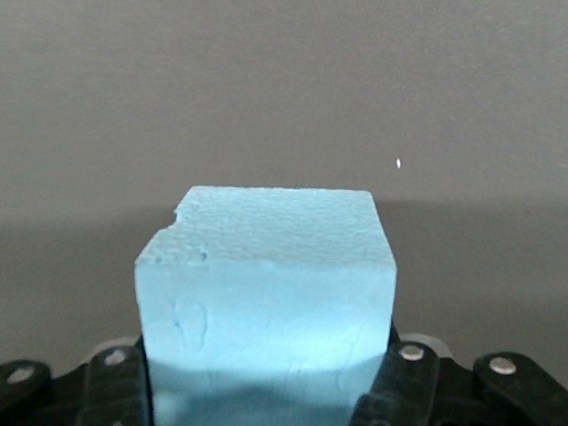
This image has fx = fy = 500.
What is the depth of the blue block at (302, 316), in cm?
11.0
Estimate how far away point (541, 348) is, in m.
0.222
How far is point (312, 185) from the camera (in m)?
0.218
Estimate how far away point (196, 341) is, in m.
0.111
